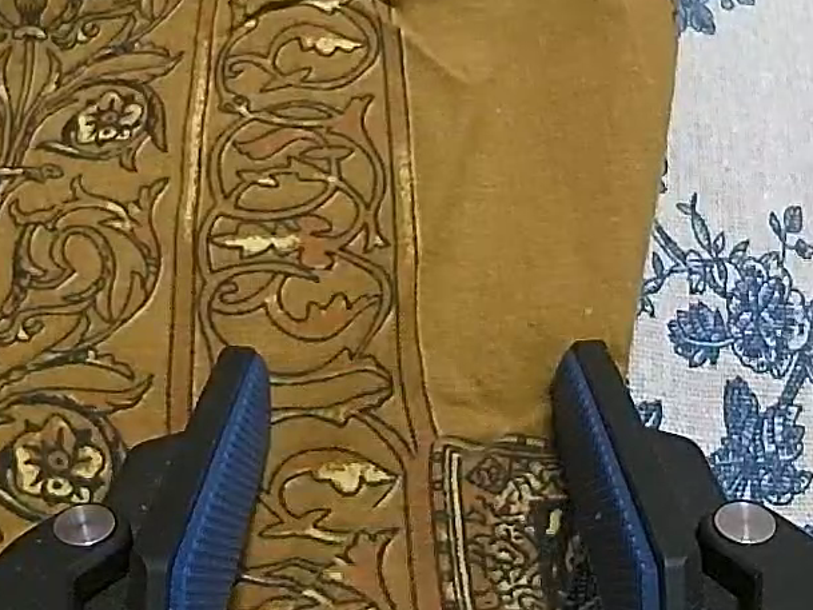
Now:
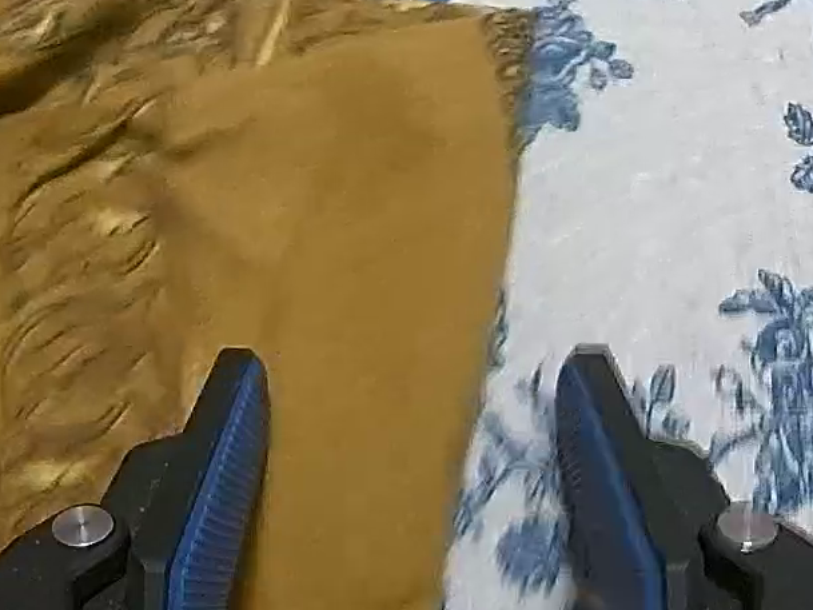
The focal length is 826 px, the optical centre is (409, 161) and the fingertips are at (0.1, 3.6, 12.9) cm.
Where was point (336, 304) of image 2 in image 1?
[532, 125]
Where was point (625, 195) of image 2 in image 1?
[754, 86]
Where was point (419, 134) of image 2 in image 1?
[603, 6]
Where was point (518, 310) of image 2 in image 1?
[676, 154]
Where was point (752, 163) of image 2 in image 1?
out of view
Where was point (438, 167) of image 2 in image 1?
[619, 32]
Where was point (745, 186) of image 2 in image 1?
out of view
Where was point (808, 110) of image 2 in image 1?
out of view
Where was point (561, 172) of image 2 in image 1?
[703, 63]
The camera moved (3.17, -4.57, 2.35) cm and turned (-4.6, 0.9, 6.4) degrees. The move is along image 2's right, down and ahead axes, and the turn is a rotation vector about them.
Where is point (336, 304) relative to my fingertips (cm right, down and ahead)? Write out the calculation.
In image 1: (532, 125)
Lens distortion: small
Corrected for the turn = (532, 125) rotated by (4.6, -0.9, -6.4) degrees = (511, 46)
Disparity in y = 46 - 304 = -258 px
Pixels from centre = 46 - 161 = -115 px
Depth = (focal length × move down - pixels from centre × move ahead) / disparity = (826 × (-4.57) - (-115) × 2.35) / (-258) = (-3774.82 - (-270.25)) / (-258) = -3504.57 / (-258) = 13.6 cm
Right of the camera = (x - centre x) × depth / focal length = (336 - 409) × 13.6 / 826 = -1.2 cm
Down from the camera = (y - centre y) × depth / focal length = (304 - 161) × 13.6 / 826 = 2.4 cm
From the fingertips = (right, down, depth) - fingertips = (-1.2, 2.4, 13.6) - (0.1, 3.6, 12.9) = (-1.3, -1.2, 0.7) cm
Between the fingers? maybe
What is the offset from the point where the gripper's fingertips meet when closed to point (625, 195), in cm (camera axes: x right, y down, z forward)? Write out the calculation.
In image 1: (754, 86)
Lens distortion: significant, but it mostly cancels in the depth
Corrected for the turn = (754, 86) rotated by (4.6, -0.9, -6.4) degrees = (729, -18)
Disparity in y = -18 - 195 = -213 px
Pixels from centre = -18 - 161 = -179 px
Depth = (focal length × move down - pixels from centre × move ahead) / disparity = (826 × (-4.57) - (-179) × 2.35) / (-213) = (-3774.82 - (-420.65)) / (-213) = -3354.17 / (-213) = 15.7 cm
Right of the camera = (x - centre x) × depth / focal length = (625 - 409) × 15.7 / 826 = 4.1 cm
Down from the camera = (y - centre y) × depth / focal length = (195 - 161) × 15.7 / 826 = 0.6 cm
From the fingertips = (right, down, depth) - fingertips = (4.1, 0.6, 15.7) - (0.1, 3.6, 12.9) = (4.0, -3.0, 2.8) cm
Between the fingers? no
